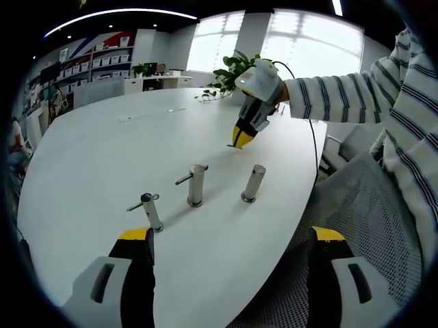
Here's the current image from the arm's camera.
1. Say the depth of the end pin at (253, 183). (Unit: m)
0.218 meters.
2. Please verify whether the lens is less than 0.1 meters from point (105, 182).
Nope.
